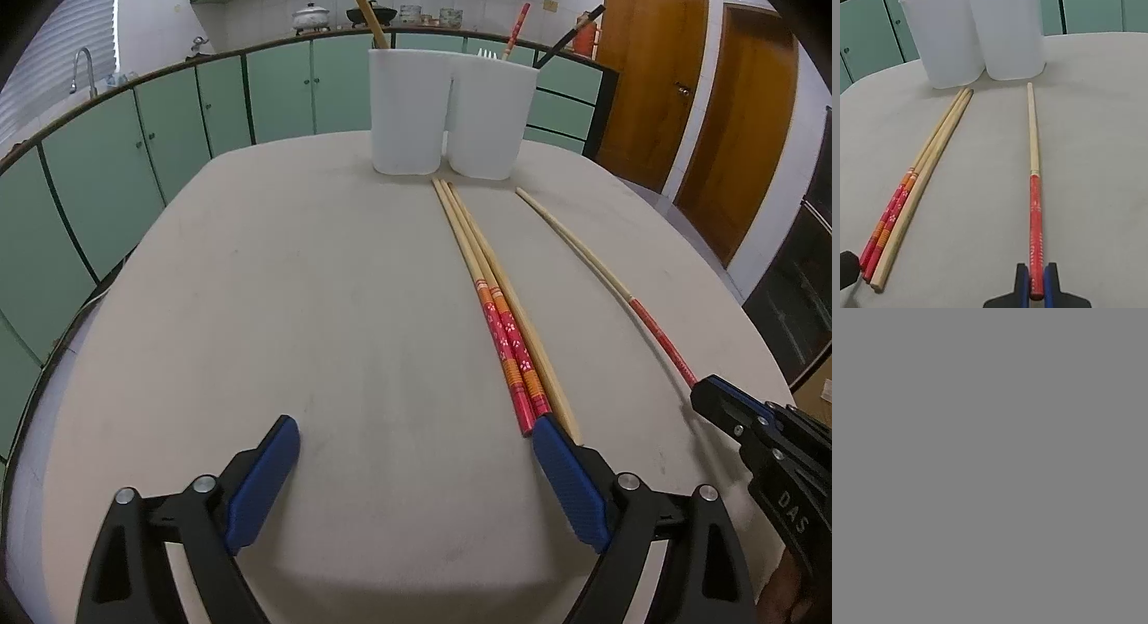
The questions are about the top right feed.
Question: Find the depth of the white utensil holder @ 979,27.
Answer: 12.2 inches.

Question: Quick one: depth of the single chopstick @ 1033,172?
Answer: 7.3 inches.

Question: Which one is more distant from the lens: point 987,290 or point 1040,31?
Answer: Point 1040,31.

Question: Which is closest to the camera between point 1142,16 and point 951,49?
Answer: Point 951,49.

Question: Along the viewing direction, how far away is point 966,94?
Answer: 12.8 inches.

Question: Depth to point 1069,82, please.
Answer: 11.8 inches.

Question: Distance between the white utensil holder @ 979,27 and the single chopstick @ 1033,172 please
Answer: 7.8 inches.

